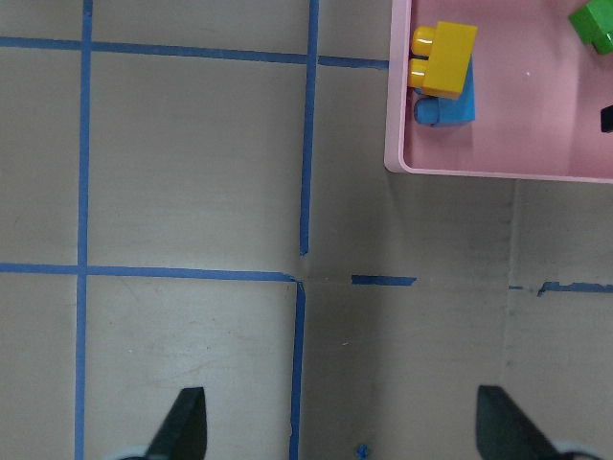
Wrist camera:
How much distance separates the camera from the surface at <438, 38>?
43 centimetres
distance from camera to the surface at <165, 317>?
49 centimetres
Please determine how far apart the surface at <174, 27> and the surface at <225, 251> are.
25 centimetres
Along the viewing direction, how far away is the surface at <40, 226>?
48 centimetres
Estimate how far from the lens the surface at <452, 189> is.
50 centimetres
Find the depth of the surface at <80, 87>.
47 centimetres
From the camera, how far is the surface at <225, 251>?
49 centimetres
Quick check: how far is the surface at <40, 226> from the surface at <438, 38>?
46 centimetres
